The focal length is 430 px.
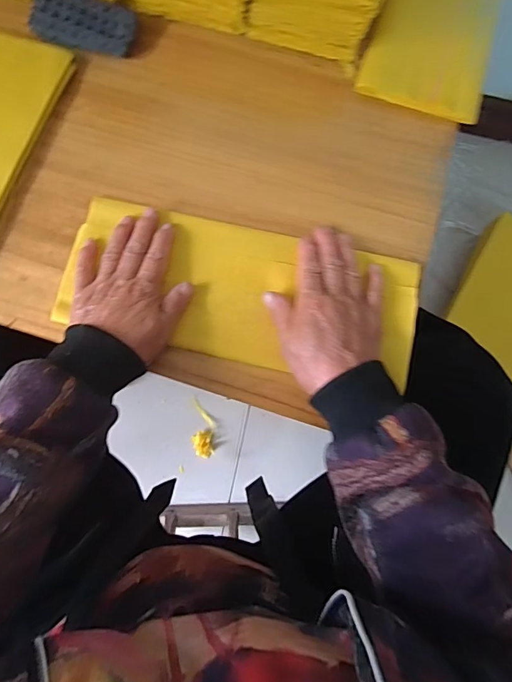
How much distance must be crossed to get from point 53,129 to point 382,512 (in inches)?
18.06

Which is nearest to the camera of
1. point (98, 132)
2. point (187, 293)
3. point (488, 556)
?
point (488, 556)

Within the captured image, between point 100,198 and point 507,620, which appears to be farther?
point 100,198

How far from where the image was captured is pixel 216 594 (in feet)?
1.022

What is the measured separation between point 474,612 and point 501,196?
86.2cm

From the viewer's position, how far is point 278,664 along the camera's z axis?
0.256m

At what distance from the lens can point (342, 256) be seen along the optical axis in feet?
1.262

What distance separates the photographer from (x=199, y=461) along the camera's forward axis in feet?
2.725

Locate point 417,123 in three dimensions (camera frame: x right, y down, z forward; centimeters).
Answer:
(16.7, -22.7, 42.1)

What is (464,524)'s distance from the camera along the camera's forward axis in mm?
297

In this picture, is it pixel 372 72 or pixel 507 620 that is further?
pixel 372 72

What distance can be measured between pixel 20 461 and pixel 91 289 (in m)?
0.148

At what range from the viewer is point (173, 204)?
1.347ft

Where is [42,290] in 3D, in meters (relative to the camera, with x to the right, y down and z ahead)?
(-0.200, -0.049, 0.396)

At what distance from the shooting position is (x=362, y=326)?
36.5 centimetres

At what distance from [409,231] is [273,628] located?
0.333 m

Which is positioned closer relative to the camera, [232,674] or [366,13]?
[232,674]

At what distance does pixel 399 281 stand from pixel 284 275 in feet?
0.348

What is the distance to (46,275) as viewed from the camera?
400mm

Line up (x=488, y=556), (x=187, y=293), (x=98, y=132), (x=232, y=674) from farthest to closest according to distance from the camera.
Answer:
(x=98, y=132)
(x=187, y=293)
(x=488, y=556)
(x=232, y=674)

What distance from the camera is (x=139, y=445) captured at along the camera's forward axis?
82.3 cm

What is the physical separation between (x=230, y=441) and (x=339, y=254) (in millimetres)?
539

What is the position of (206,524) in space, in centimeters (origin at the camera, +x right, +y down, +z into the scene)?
(-8.8, 31.8, 80.5)
